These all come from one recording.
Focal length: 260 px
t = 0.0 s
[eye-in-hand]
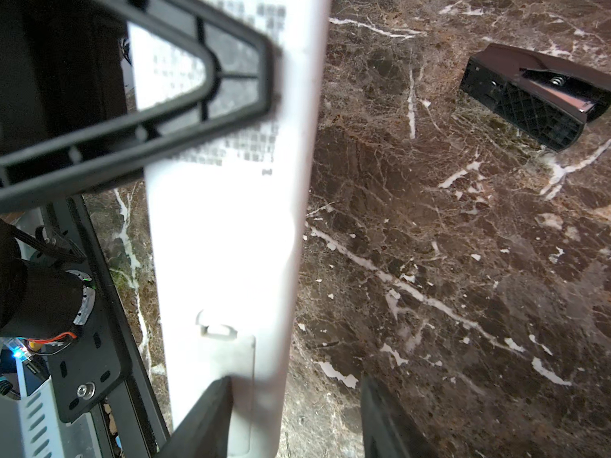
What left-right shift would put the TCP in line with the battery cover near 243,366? 0.017 meters left
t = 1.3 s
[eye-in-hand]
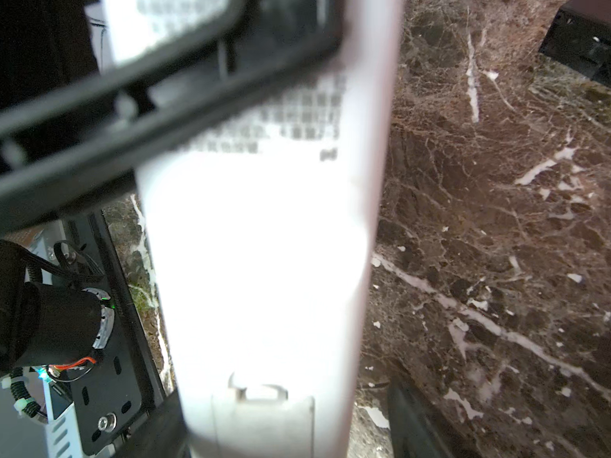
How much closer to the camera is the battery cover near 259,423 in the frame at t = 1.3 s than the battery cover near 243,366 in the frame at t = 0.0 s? 0.027 meters
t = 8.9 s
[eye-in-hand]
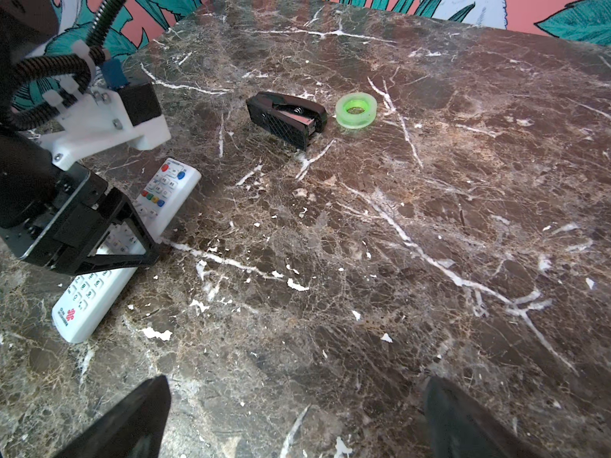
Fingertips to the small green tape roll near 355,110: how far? ~0.331 meters
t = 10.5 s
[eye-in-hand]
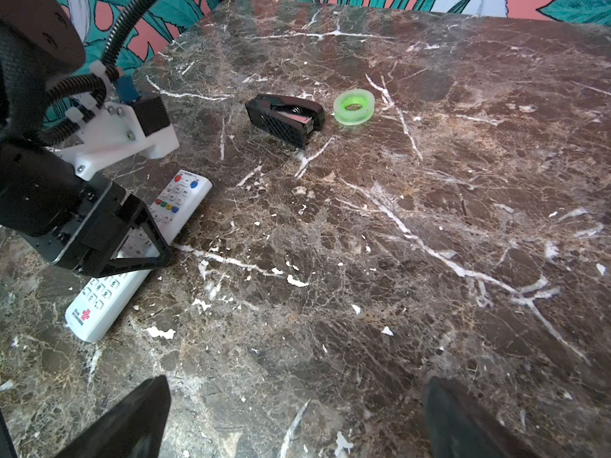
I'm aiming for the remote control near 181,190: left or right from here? left
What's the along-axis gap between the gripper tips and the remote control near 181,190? ~0.228 meters
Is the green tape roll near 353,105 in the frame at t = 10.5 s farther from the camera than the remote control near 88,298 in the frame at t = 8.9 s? yes
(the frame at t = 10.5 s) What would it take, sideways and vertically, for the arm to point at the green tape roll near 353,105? 0.080 meters right; 0.082 meters up
